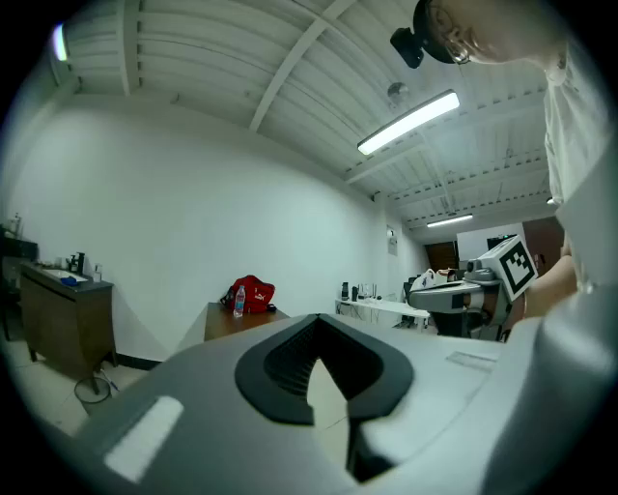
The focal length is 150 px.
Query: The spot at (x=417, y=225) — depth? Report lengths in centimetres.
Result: 409.7 centimetres
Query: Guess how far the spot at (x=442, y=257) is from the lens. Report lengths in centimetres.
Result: 429.7 centimetres
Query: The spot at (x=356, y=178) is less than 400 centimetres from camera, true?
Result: Yes
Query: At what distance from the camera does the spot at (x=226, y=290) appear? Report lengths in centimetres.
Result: 118.0 centimetres
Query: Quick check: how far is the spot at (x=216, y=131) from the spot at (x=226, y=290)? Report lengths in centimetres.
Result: 172.7 centimetres
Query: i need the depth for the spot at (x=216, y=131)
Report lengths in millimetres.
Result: 1215 millimetres
